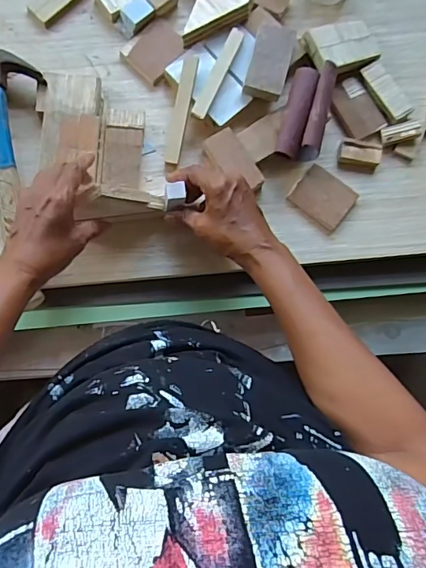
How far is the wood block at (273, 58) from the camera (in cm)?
51.3
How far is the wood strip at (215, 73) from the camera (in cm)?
51.7
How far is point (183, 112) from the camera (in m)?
0.514
